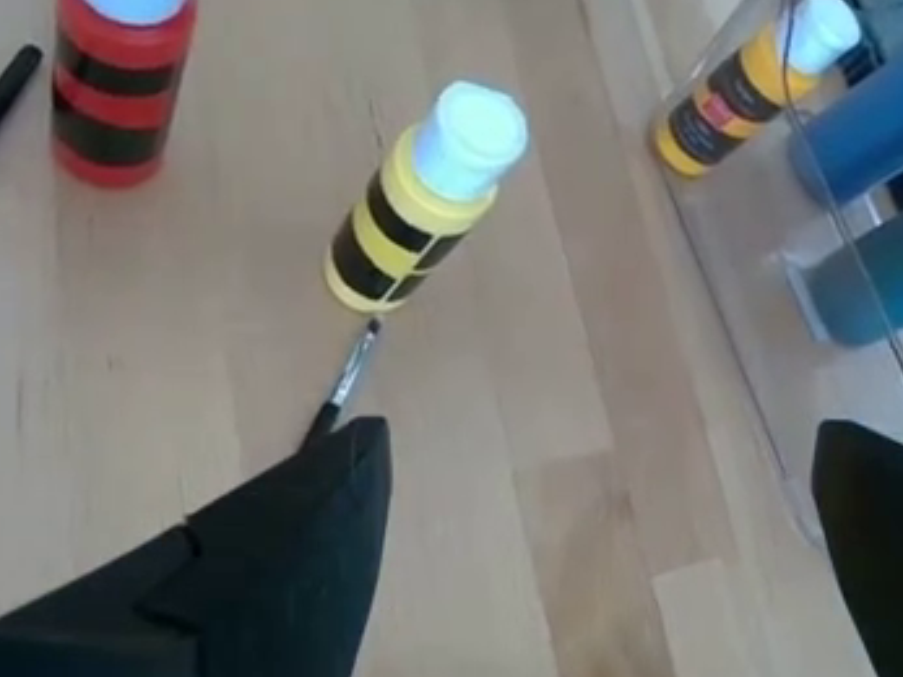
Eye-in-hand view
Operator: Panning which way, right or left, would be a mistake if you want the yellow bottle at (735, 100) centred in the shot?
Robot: left
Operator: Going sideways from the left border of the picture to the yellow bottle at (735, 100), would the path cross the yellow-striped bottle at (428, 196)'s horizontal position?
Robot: yes
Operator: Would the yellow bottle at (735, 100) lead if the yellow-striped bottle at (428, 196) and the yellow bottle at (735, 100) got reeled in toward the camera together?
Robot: no
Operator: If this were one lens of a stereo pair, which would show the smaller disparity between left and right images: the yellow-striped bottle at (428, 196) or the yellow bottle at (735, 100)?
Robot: the yellow bottle
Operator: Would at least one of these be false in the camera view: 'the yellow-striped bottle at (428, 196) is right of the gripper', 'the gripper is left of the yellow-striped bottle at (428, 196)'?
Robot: yes
